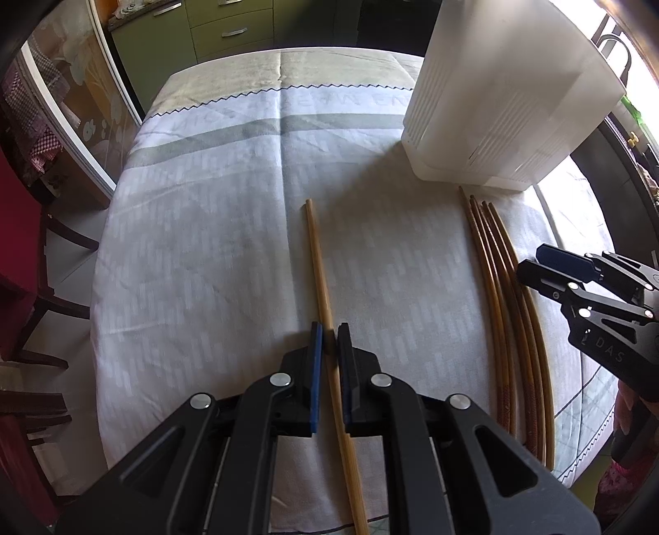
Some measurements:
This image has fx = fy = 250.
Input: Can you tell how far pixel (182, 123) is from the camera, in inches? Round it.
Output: ~7 inches
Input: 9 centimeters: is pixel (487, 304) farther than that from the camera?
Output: yes
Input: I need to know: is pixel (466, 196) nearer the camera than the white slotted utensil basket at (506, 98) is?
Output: no
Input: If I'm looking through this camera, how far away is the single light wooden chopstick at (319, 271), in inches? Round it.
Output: ~5 inches
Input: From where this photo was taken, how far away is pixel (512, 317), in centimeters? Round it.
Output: ~14 centimeters
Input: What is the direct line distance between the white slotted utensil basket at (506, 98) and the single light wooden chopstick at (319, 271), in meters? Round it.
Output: ~0.15 meters
